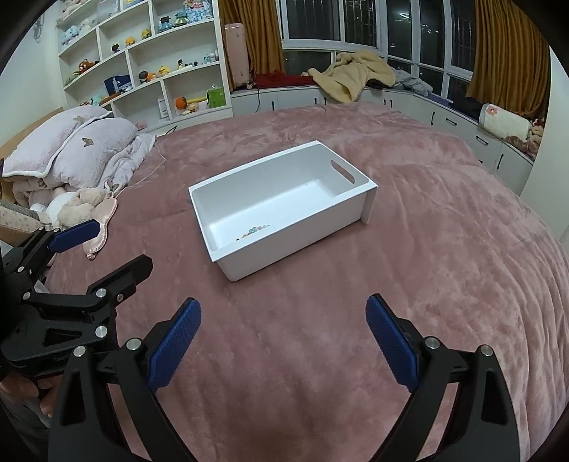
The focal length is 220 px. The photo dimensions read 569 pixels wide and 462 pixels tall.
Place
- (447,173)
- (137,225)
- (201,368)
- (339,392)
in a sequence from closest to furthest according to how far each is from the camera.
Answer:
(339,392), (201,368), (137,225), (447,173)

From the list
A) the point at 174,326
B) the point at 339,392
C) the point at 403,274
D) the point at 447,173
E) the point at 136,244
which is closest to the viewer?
the point at 174,326

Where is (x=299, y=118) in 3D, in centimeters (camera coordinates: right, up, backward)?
(7.0, 56.8, -94.1)

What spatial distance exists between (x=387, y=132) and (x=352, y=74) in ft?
4.589

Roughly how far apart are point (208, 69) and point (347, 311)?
1396 millimetres

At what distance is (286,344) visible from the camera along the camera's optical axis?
0.289 meters

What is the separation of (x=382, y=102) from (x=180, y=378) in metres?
2.259

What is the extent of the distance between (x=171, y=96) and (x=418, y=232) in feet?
4.784

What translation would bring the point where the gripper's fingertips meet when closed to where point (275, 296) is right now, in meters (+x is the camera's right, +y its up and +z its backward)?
(-0.017, -0.059, -0.209)

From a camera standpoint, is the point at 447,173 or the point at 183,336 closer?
the point at 183,336

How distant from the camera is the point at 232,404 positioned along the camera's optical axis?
23.1cm

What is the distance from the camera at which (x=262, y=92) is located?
4.559 feet

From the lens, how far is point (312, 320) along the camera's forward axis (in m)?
0.308

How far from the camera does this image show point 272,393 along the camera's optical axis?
9.48 inches

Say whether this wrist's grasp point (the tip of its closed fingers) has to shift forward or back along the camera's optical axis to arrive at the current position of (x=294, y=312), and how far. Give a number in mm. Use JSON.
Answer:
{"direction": "forward", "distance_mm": 190}

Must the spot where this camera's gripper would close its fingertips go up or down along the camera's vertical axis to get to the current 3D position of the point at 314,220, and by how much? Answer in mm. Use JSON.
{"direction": "up", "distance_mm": 60}

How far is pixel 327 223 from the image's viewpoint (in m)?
0.370

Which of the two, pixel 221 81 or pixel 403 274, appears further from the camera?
pixel 221 81

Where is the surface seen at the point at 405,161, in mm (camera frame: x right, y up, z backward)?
(367, 227, -561)

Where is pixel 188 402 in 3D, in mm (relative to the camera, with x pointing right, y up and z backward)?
(-142, -246, -228)

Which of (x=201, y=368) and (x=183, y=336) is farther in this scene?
(x=201, y=368)

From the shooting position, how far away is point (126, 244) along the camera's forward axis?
42.4 cm

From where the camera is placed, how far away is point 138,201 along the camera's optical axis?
500 mm

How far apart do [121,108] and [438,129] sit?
1.793 metres

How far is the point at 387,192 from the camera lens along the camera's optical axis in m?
0.465

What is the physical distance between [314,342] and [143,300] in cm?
31.9

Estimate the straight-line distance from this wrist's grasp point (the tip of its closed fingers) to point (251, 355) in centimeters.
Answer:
21.3
